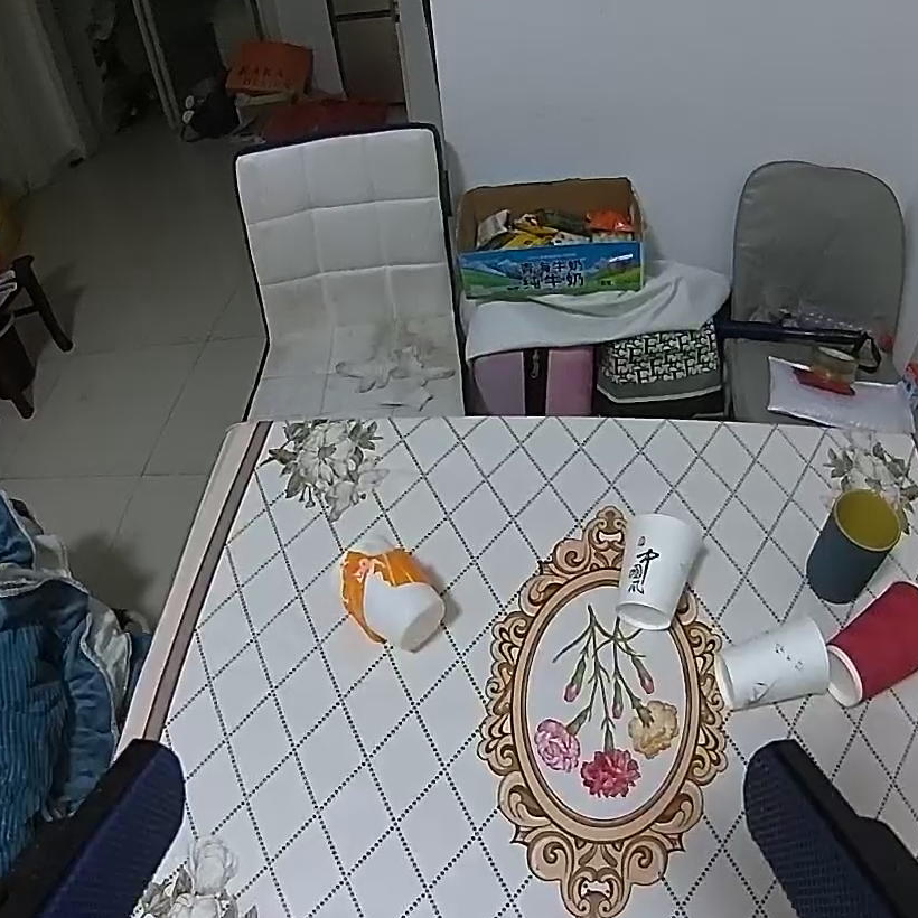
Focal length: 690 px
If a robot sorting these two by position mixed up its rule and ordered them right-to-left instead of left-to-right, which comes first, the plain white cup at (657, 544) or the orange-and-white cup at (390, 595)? the plain white cup
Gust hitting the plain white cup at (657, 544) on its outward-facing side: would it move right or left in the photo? left
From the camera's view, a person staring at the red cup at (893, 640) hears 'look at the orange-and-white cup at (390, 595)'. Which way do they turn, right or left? left
